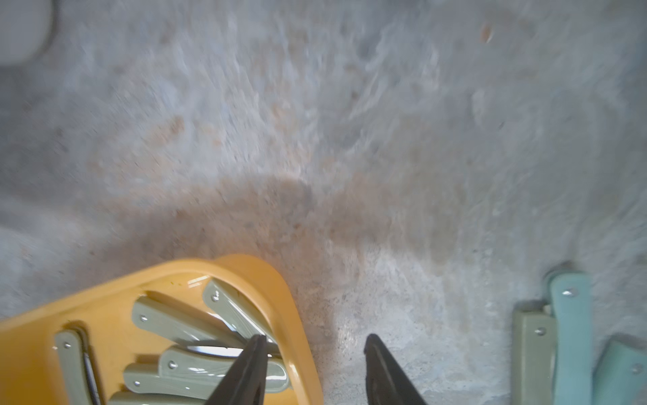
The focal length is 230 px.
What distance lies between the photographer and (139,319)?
0.543 ft

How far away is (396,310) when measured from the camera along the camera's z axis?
0.544 ft

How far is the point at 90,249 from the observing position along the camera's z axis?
7.69 inches

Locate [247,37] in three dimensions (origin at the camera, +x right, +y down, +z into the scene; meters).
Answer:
(-0.049, -0.120, 0.167)

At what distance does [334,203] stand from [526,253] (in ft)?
0.435

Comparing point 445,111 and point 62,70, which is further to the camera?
point 62,70

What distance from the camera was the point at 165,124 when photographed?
0.180m

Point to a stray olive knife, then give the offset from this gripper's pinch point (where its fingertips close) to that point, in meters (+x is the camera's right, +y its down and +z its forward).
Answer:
[532,350], offset (0.140, 0.032, 0.050)

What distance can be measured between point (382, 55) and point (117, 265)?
0.261 metres

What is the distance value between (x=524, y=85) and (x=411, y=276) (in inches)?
5.44

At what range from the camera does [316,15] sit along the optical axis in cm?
16.0

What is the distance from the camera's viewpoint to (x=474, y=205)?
15.5 centimetres

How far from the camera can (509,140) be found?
0.491 ft

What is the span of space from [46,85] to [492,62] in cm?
34.4

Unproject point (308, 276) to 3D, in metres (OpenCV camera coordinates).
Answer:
(-0.005, 0.046, 0.173)

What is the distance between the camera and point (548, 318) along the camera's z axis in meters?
0.144

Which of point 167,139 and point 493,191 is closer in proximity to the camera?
point 493,191
